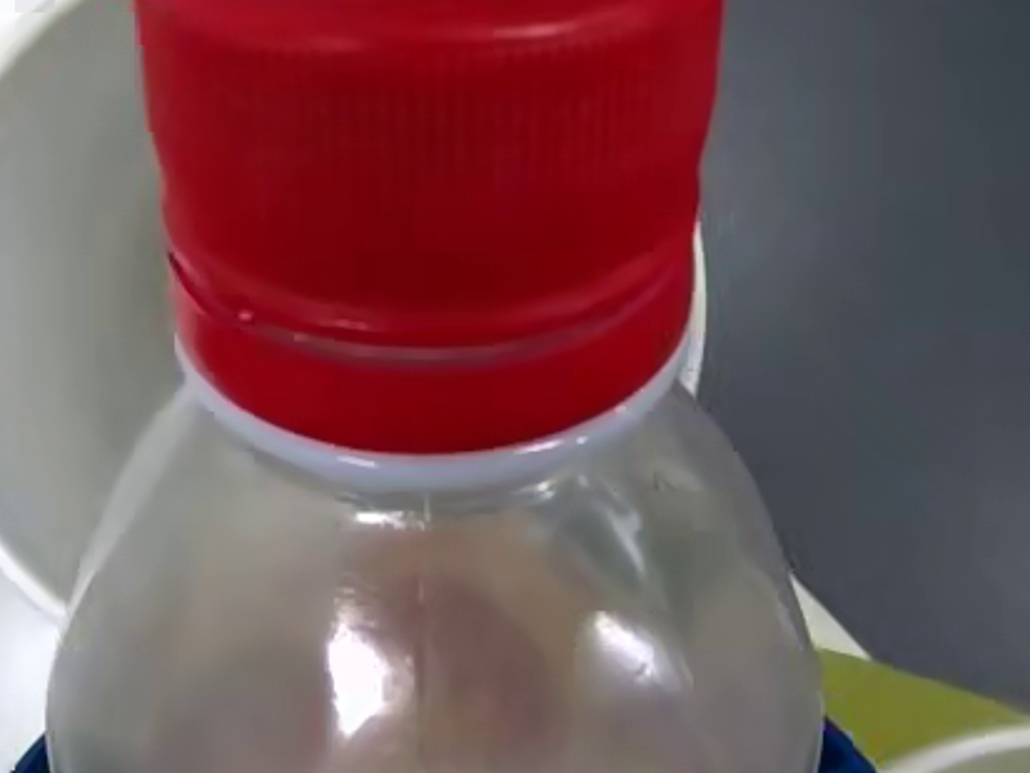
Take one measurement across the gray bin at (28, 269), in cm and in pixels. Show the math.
Real span ~ 14.8 cm
Endpoints: (7, 39), (60, 607)
Apparent span = sqrt((60 - 7)**2 + (607 - 39)**2) = 570 px
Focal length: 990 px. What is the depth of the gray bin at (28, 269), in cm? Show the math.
Distance = focal length * real span / apparent span = 990 * 14.8 / 570 = 25.7 cm
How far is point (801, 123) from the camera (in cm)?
122.2
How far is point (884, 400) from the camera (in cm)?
116.6
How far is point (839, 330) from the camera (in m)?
1.182
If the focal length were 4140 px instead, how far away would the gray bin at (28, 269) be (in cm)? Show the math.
Distance = focal length * real span / apparent span = 4140 * 14.8 / 570 = 107.5 cm
